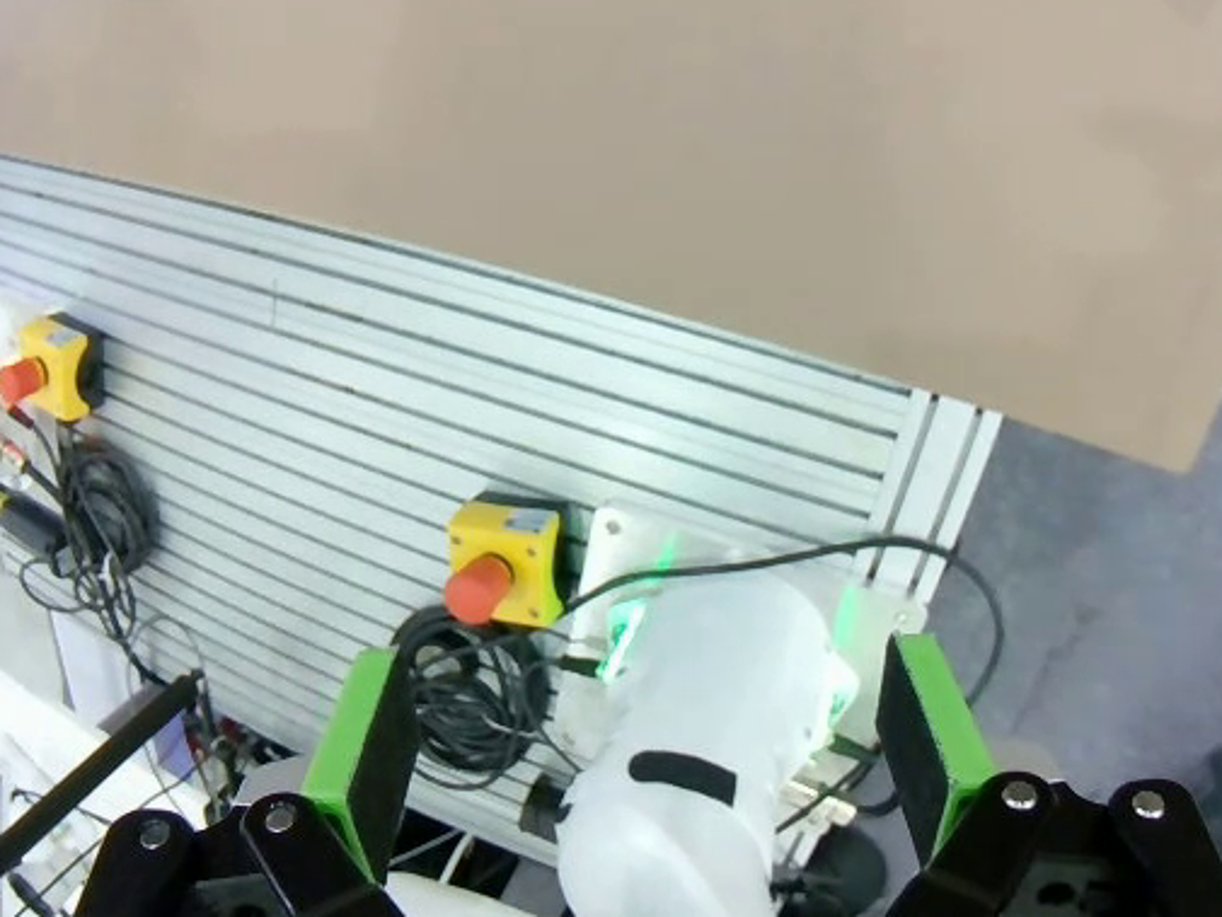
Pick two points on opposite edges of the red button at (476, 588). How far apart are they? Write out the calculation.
Real span ≈ 4.9 cm
Edge pixels: (457, 619), (496, 557)
Span in the image = √((496 - 457)² + (619 - 557)²) = 73 px
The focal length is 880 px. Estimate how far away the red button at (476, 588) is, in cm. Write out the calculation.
Depth = focal length × real span / span in the image = 880 × 4.9 / 73 = 59.1 cm
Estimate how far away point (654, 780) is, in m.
0.43
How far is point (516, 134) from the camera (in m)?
0.41
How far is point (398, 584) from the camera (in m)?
0.72
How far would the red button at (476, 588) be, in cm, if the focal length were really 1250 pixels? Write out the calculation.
Depth = focal length × real span / span in the image = 1250 × 4.9 / 73 = 83.9 cm
